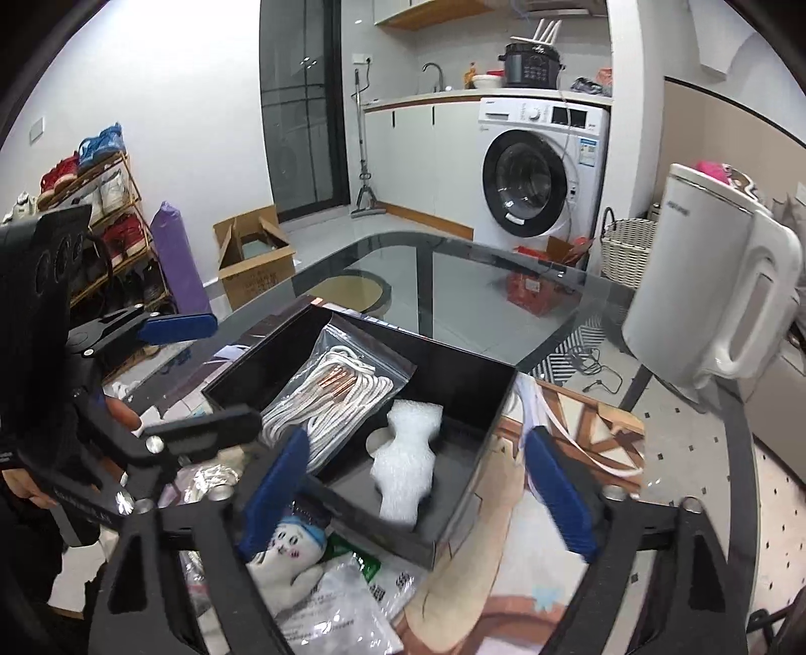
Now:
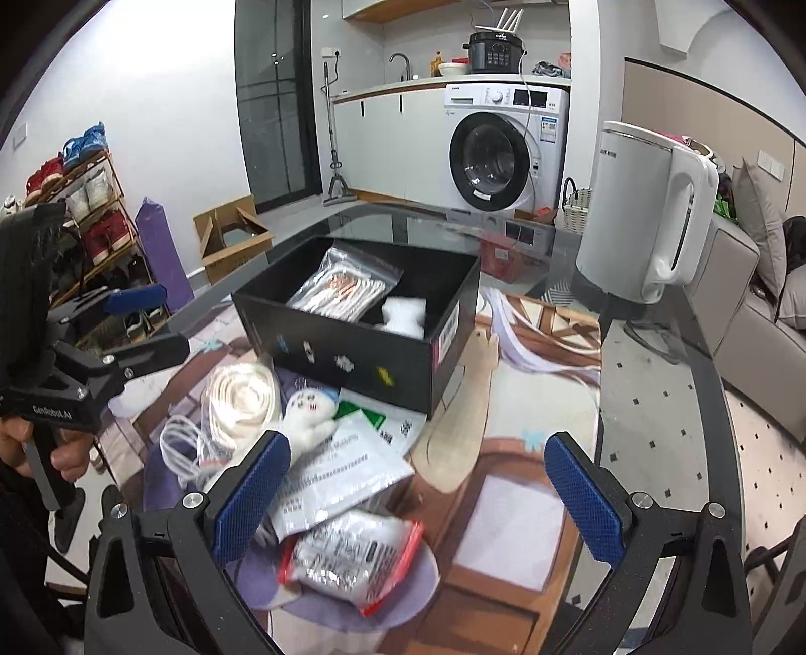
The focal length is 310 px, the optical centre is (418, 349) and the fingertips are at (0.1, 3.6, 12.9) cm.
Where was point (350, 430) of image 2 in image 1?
[337, 582]
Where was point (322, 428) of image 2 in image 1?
[305, 576]
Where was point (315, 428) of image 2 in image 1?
[296, 578]
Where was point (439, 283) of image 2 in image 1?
[460, 386]
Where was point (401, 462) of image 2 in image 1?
[389, 631]
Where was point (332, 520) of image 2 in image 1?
out of view
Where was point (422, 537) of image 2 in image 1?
out of view
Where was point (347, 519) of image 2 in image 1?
out of view
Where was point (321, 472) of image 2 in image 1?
[302, 631]
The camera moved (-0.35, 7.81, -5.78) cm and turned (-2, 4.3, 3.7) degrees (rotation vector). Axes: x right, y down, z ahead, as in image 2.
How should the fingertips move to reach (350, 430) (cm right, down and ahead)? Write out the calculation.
In image 1: (337, 582)
Lens distortion: too large to triangulate
Depth ≈ 19.6 cm
Right of the camera ≈ -4.5 cm
Down from the camera ≈ 5.3 cm
From the fingertips = (right, down, depth) - fingertips = (-4.5, 5.3, 19.6) - (0.1, 3.6, 12.9) = (-4.6, 1.7, 6.7) cm
Would the fingertips close on that exact spot? no
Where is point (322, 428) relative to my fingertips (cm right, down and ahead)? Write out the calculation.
In image 1: (305, 576)
Lens distortion: too large to triangulate
Depth ≈ 18.6 cm
Right of the camera ≈ -6.1 cm
Down from the camera ≈ 5.0 cm
From the fingertips = (right, down, depth) - fingertips = (-6.1, 5.0, 18.6) - (0.1, 3.6, 12.9) = (-6.2, 1.4, 5.7) cm
Would the fingertips close on that exact spot? no
